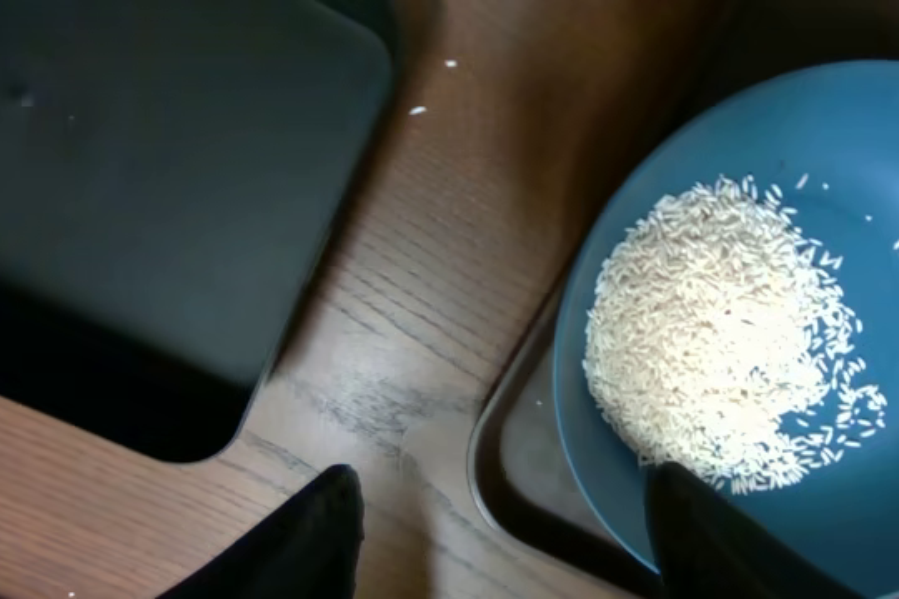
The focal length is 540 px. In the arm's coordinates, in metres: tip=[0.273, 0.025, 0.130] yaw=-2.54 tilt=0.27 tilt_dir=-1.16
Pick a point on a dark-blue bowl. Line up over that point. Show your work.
Dark-blue bowl: pixel (898, 132)
Going straight down, the gripper lands at: (486, 319)
Error right in the image ≈ 0.151 m
Error up in the image ≈ 0.076 m
Image right, in the arm's axes = (cos(yaw), sin(yaw)) = (cos(-2.54), sin(-2.54)) = (-0.824, -0.566)
Image up, in the arm's axes = (-sin(yaw), cos(yaw)) = (0.566, -0.824)
Move = error right × image right + error up × image up = 0.151 × (-0.824, -0.566) + 0.076 × (0.566, -0.824) = (-0.081, -0.148) m
Target = tip + move = (0.273, 0.025) + (-0.081, -0.148) = (0.192, -0.123) m
Distance to move = √((-0.081)² + (-0.148)²) = 0.169 m
Lined up before the move (within 0.02 m)? 0.169 ≥ 0.02, so no
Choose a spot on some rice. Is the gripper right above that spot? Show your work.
Rice: pixel (718, 313)
Going straight down, the gripper lands at: (486, 319)
Error right in the image ≈ 0.095 m
Error up in the image ≈ 0.004 m
Image right, in the arm's axes = (cos(yaw), sin(yaw)) = (cos(-2.54), sin(-2.54)) = (-0.824, -0.566)
Image up, in the arm's axes = (-sin(yaw), cos(yaw)) = (0.566, -0.824)
Move = error right × image right + error up × image up = 0.095 × (-0.824, -0.566) + 0.004 × (0.566, -0.824) = (-0.076, -0.057) m
Target = tip + move = (0.273, 0.025) + (-0.076, -0.057) = (0.197, -0.032) m
Distance to move = √((-0.076)² + (-0.057)²) = 0.095 m
Lined up (within 0.02 m)? 0.095 ≥ 0.02, so no
